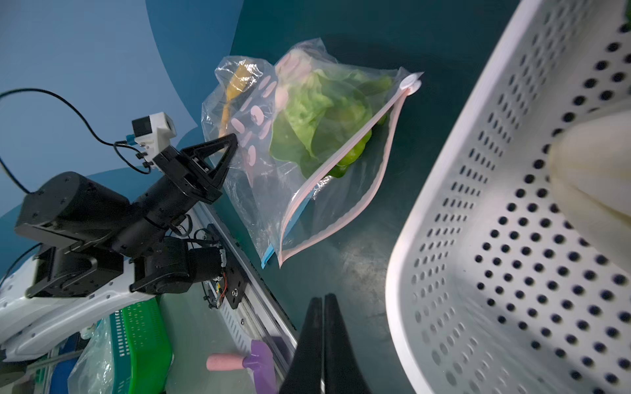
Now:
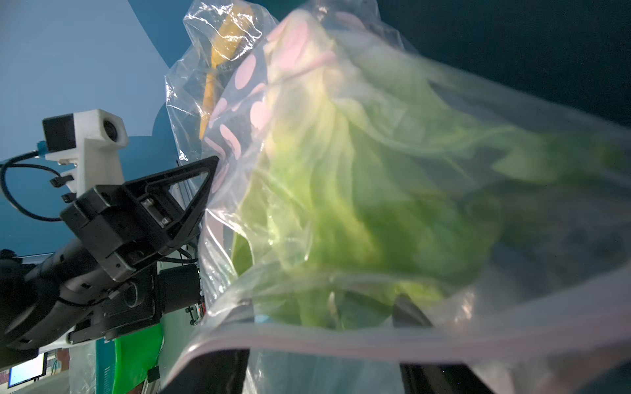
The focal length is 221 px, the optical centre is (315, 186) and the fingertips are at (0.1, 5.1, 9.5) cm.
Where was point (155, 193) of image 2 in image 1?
[199, 155]
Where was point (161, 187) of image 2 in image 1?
[201, 153]
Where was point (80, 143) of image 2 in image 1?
[154, 130]
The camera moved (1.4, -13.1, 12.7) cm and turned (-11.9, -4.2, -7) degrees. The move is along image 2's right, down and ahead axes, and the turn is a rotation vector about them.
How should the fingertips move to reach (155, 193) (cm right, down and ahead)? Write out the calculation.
Match in image 1: (199, 155)
Lens distortion: small
Without the rotation = (199, 155) rotated by (11.9, 4.2, 7) degrees = (220, 95)
Shift in y = 95 - 193 = -98 px
Pixels from centre = 95 - 186 = -91 px
Depth = (focal length * move down - pixels from centre * move ahead) / shift = (221 * (-13.1) - (-91) * 12.7) / (-98) = (-2895.1 - (-1155.7)) / (-98) = -1739.4 / (-98) = 17.7 cm
Right of the camera = (x - centre x) * depth / focal length = (155 - 315) * 17.7 / 221 = -12.8 cm
Down from the camera = (y - centre y) * depth / focal length = (193 - 186) * 17.7 / 221 = 0.6 cm
Offset = (right, down, depth) - fingertips = (-12.8, 0.6, 17.7) - (0.1, 5.1, 9.5) = (-12.9, -4.5, 8.2) cm
Between the fingers? no
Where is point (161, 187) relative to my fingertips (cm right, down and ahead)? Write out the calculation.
Match in image 1: (201, 153)
Lens distortion: small
Without the rotation = (201, 153) rotated by (11.9, 4.2, 7) degrees = (222, 93)
Shift in y = 93 - 187 = -94 px
Pixels from centre = 93 - 186 = -93 px
Depth = (focal length * move down - pixels from centre * move ahead) / shift = (221 * (-13.1) - (-93) * 12.7) / (-94) = (-2895.1 - (-1181.1)) / (-94) = -1714 / (-94) = 18.2 cm
Right of the camera = (x - centre x) * depth / focal length = (161 - 315) * 18.2 / 221 = -12.7 cm
Down from the camera = (y - centre y) * depth / focal length = (187 - 186) * 18.2 / 221 = 0.1 cm
Offset = (right, down, depth) - fingertips = (-12.7, 0.1, 18.2) - (0.1, 5.1, 9.5) = (-12.8, -5.0, 8.7) cm
Between the fingers? no
